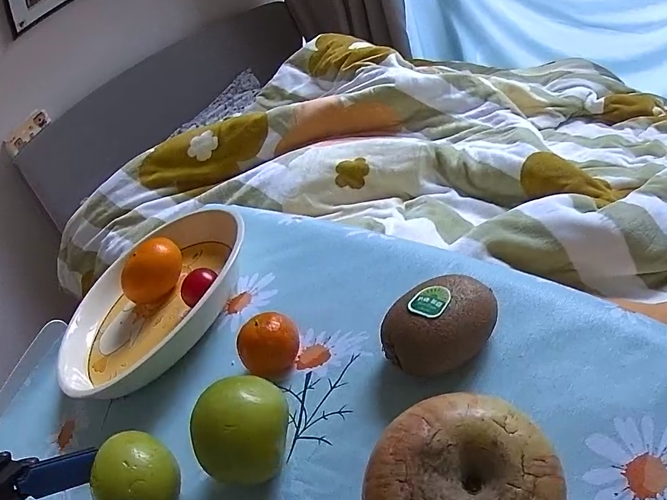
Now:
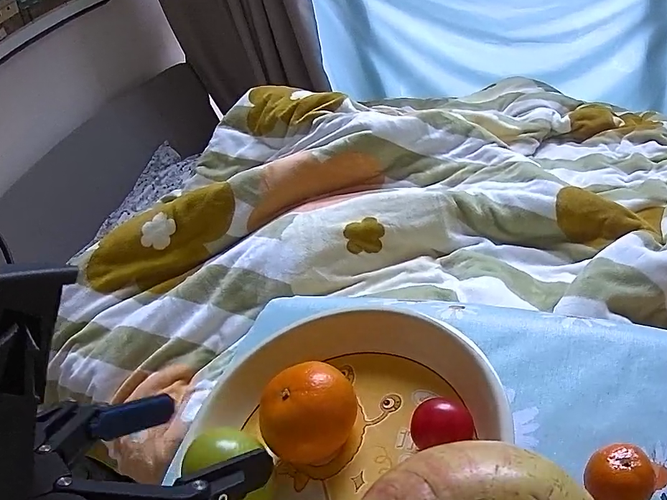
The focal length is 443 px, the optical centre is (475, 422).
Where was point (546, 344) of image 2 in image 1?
[323, 247]
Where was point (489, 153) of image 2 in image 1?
[499, 117]
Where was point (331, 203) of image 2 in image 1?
[341, 142]
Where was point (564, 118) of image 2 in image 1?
[600, 99]
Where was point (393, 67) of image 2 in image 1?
[472, 33]
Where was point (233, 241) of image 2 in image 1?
[258, 163]
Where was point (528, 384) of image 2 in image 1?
[287, 274]
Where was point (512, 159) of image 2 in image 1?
[516, 125]
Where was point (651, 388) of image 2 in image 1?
[371, 288]
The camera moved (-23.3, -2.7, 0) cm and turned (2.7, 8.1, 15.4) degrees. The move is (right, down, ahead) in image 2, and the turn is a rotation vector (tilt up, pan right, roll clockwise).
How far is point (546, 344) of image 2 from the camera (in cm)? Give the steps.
Same point in image 1: (323, 247)
Lens distortion: too large to triangulate
Depth by eye ≈ 28.7 cm
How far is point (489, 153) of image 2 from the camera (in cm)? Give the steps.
Same point in image 1: (499, 117)
Lens distortion: too large to triangulate
Depth by eye ≈ 72.0 cm
